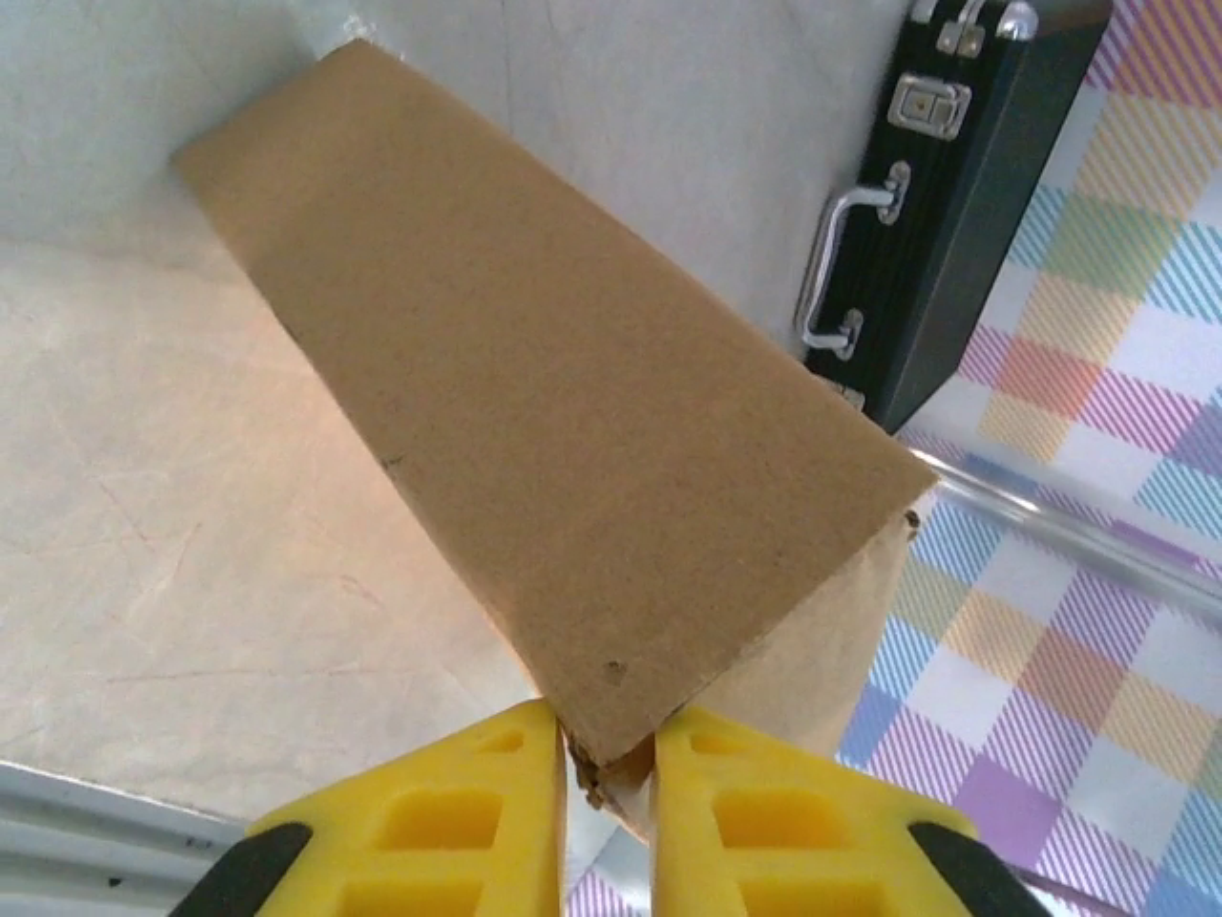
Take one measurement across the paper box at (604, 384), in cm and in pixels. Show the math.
True size ~ 4.8 cm
Edges: (415, 511), (723, 305)
Size in pixels = sqrt((723 - 415)**2 + (511 - 305)**2) = 371 px
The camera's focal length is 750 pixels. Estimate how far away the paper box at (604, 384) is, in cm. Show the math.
Depth = focal length * true size / size in pixels = 750 * 4.8 / 371 = 9.7 cm
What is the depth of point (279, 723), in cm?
27.6
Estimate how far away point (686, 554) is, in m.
0.086
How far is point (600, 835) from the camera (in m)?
0.755
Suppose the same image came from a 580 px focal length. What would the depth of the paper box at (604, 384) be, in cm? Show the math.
Depth = focal length * true size / size in pixels = 580 * 4.8 / 371 = 7.5 cm
